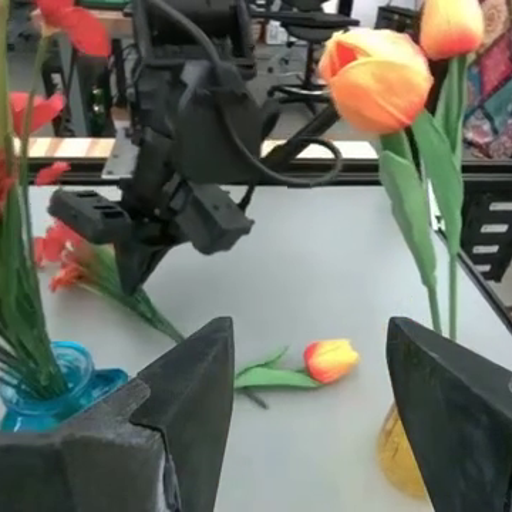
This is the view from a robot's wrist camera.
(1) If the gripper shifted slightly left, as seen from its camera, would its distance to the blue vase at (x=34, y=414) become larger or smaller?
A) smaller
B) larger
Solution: A
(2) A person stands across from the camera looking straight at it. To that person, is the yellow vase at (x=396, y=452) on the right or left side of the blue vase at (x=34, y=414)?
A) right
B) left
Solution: B
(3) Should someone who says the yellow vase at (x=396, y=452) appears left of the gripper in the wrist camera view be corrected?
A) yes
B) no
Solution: A
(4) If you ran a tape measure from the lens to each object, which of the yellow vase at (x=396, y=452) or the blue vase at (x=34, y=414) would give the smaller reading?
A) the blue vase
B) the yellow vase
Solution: A
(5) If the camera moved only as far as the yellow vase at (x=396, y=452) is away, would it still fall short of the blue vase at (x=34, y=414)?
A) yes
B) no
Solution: B
